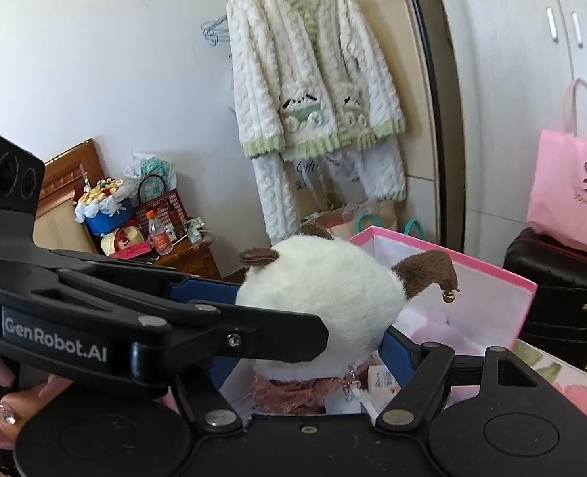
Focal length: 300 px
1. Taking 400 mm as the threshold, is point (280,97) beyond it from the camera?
Yep
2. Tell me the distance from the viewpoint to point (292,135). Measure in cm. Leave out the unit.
86.7
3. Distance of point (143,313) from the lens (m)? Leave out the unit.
0.072
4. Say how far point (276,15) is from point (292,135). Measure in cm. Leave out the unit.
39.1
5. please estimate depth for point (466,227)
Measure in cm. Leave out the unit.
90.1
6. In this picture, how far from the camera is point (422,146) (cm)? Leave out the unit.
101.8
